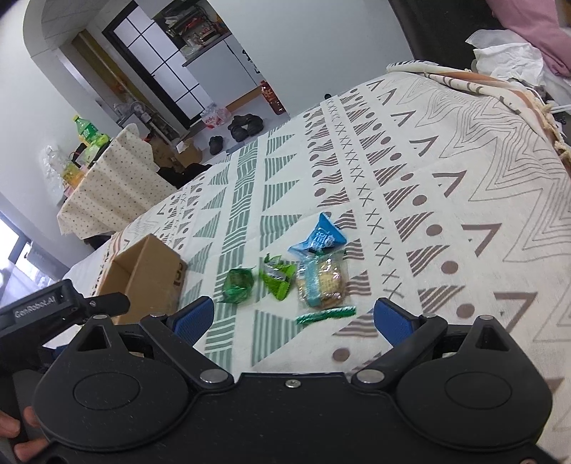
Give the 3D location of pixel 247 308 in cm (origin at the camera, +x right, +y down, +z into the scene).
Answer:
(-5.7, 9.4, 32.2)

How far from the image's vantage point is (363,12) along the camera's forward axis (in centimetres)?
101.1

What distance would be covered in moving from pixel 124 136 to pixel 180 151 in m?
1.213

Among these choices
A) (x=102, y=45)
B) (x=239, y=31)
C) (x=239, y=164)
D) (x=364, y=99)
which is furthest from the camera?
(x=102, y=45)

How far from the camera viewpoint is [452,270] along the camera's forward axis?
0.702 feet

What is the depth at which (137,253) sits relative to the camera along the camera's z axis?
441mm

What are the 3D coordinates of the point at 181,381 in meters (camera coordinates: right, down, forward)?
(-0.026, 0.034, 0.051)

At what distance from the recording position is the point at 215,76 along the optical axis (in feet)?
7.499

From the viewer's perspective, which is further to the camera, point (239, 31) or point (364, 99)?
point (239, 31)

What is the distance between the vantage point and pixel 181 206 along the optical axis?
65.6 centimetres

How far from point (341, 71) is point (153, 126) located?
2458 millimetres

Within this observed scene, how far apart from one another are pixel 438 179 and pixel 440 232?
0.075 metres

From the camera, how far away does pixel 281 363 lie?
0.253 m

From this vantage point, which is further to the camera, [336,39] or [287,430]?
[336,39]

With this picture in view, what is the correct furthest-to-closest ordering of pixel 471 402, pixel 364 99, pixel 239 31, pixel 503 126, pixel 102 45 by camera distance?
pixel 102 45 > pixel 239 31 > pixel 364 99 > pixel 503 126 > pixel 471 402

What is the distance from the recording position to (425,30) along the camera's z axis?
14.83 inches

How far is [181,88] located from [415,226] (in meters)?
3.440

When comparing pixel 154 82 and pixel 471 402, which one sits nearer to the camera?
pixel 471 402

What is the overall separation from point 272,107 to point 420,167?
5.758 feet

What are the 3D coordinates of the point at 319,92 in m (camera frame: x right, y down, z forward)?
(0.159, -0.833, 1.405)

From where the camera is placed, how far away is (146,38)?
2.154 metres

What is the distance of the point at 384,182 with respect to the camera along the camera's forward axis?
325 mm

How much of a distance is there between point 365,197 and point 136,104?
11.057 feet
